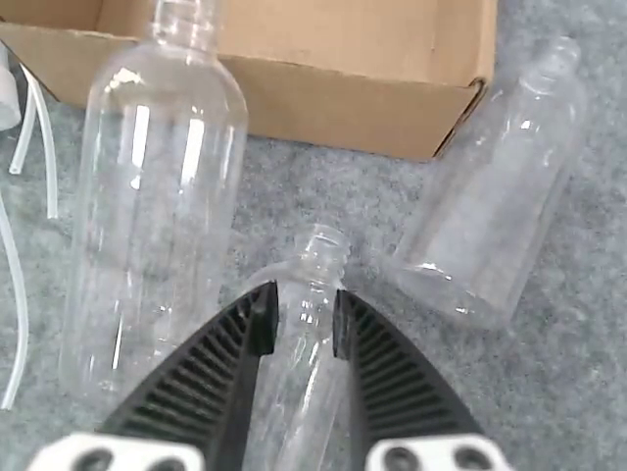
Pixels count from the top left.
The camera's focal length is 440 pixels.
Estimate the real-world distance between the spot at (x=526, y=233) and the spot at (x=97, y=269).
It's about 0.154 m.
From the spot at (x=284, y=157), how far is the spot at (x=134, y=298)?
Close to 0.074 m.
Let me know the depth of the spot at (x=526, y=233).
About 0.163 m from the camera.
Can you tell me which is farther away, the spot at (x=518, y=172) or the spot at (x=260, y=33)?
I'd go with the spot at (x=260, y=33).
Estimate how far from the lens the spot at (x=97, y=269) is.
The camera is 0.155 m from the spot at (x=97, y=269).
